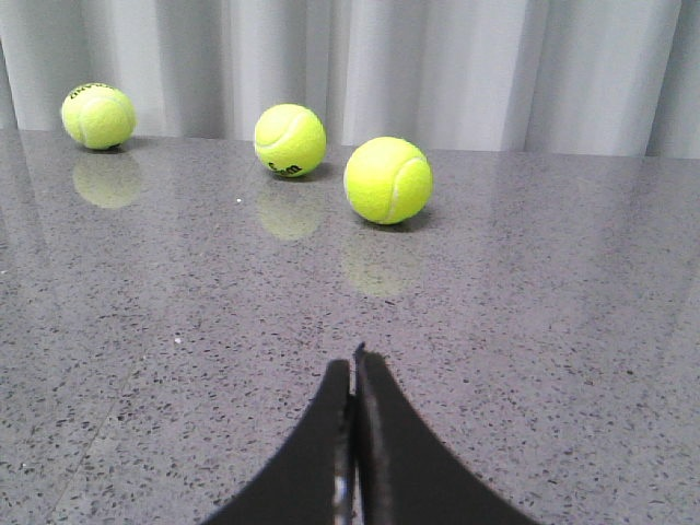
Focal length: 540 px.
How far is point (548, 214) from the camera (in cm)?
46.2
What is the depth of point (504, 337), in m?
0.29
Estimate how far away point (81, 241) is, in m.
0.37
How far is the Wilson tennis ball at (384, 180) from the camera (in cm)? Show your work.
Physical span ≈ 6.6 cm
Opposite edges: (348, 199), (427, 159)
Span in pixels = √((427 − 348)² + (199 − 159)²) = 89 px
Depth = focal length × physical span ÷ span in pixels = 540 × 6.6 ÷ 89 = 40.0 cm
